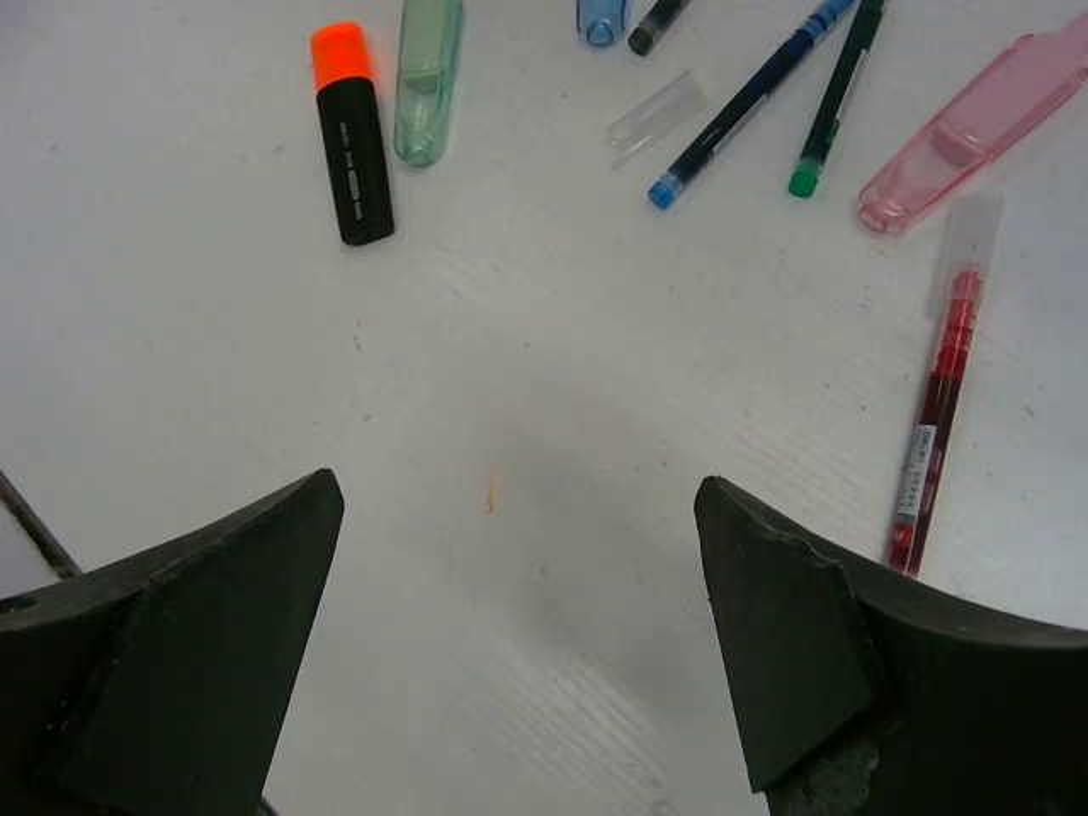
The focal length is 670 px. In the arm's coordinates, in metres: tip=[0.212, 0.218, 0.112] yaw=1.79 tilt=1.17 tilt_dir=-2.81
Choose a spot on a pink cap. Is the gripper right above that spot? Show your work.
Pink cap: at (1041, 72)
Going straight down, the gripper lands at: (595, 532)
Offset right in the picture ~ 0.158 m
Offset up in the picture ~ 0.149 m
Picture right, in the arm's axes = (cos(yaw), sin(yaw)) = (cos(1.79), sin(1.79)) = (-0.217, 0.976)
Picture up, in the arm's axes = (-sin(yaw), cos(yaw)) = (-0.976, -0.217)
Move = offset right * picture right + offset up * picture up = 0.158 * (-0.217, 0.976) + 0.149 * (-0.976, -0.217) = (-0.180, 0.122) m
Goal = tip + move = (0.212, 0.218) + (-0.180, 0.122) = (0.032, 0.340) m
Length of the move = sqrt((-0.180)**2 + 0.122**2) = 0.217 m
Lined up (within 0.02 m)? 0.217 >= 0.02, so no
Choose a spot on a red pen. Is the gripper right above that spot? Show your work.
Red pen: at (976, 216)
Going straight down, the gripper lands at: (595, 532)
Offset right in the picture ~ 0.134 m
Offset up in the picture ~ 0.101 m
Picture right, in the arm's axes = (cos(yaw), sin(yaw)) = (cos(1.79), sin(1.79)) = (-0.217, 0.976)
Picture up, in the arm's axes = (-sin(yaw), cos(yaw)) = (-0.976, -0.217)
Move = offset right * picture right + offset up * picture up = 0.134 * (-0.217, 0.976) + 0.101 * (-0.976, -0.217) = (-0.128, 0.109) m
Goal = tip + move = (0.212, 0.218) + (-0.128, 0.109) = (0.084, 0.327) m
Length of the move = sqrt((-0.128)**2 + 0.109**2) = 0.168 m
Lined up (within 0.02 m)? 0.168 >= 0.02, so no
